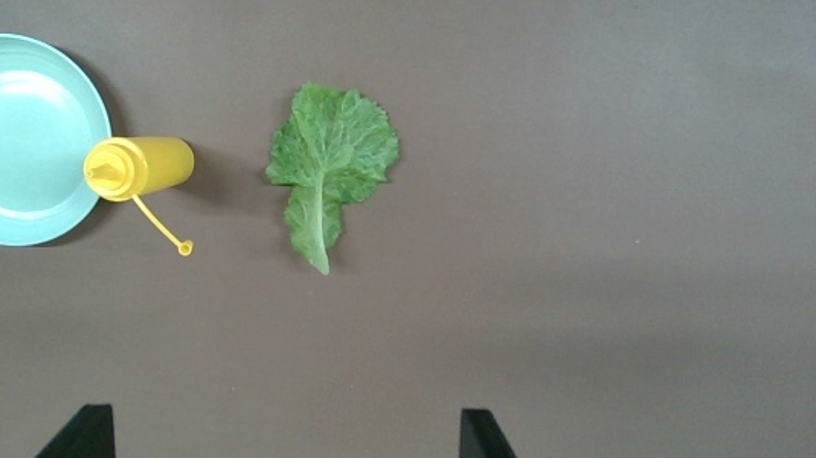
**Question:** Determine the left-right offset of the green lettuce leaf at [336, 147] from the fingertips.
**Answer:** 1.9 centimetres to the right.

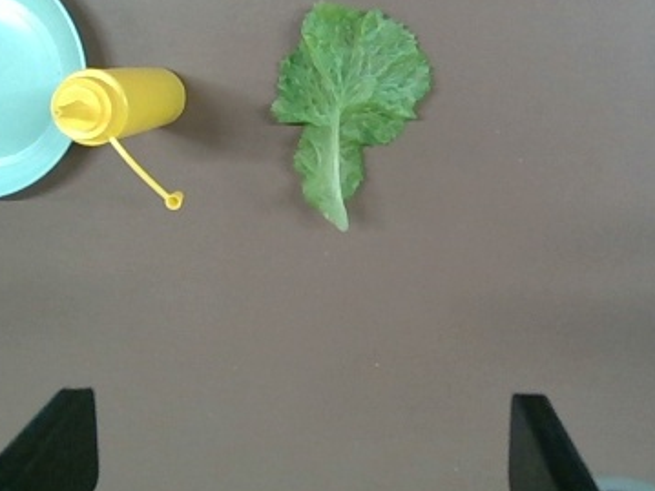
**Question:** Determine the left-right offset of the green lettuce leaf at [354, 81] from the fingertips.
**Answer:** 1.3 centimetres to the right.

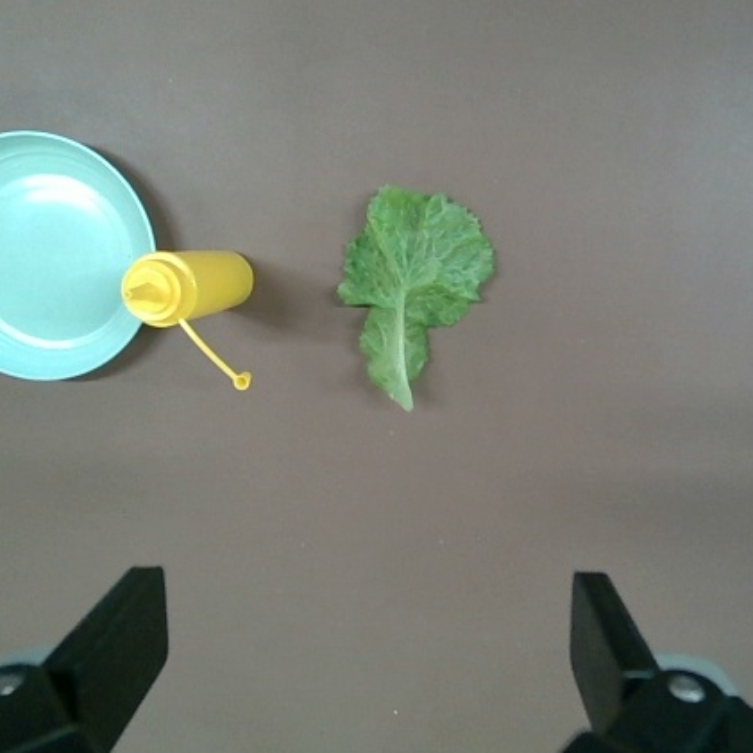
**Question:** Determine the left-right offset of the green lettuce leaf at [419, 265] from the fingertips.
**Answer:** 1.3 centimetres to the right.

